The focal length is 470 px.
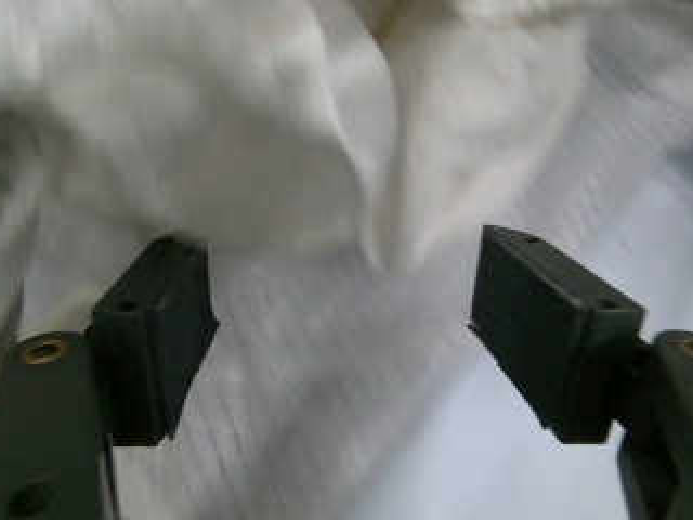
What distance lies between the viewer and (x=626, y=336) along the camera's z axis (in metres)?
0.073

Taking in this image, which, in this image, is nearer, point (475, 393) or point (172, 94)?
point (172, 94)

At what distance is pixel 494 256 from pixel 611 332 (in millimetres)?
27

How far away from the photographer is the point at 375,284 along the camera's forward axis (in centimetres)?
13.1

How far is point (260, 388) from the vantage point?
0.428 ft

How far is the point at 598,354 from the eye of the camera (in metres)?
0.073

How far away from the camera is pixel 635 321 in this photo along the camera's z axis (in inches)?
2.86

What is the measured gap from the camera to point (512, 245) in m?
0.091

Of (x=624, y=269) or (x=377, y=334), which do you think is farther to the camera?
(x=624, y=269)

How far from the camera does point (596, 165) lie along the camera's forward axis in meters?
0.190

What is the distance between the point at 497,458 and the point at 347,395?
0.047 m

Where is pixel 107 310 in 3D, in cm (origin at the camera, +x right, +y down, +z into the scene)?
(-3.6, 0.8, 6.7)

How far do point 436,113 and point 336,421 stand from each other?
0.093 m

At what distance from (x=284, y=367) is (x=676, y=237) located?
0.532 ft

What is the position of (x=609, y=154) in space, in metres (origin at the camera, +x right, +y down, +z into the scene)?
(0.104, -0.042, 0.194)

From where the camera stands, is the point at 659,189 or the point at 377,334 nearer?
the point at 377,334

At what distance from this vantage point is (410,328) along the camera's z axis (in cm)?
13.5
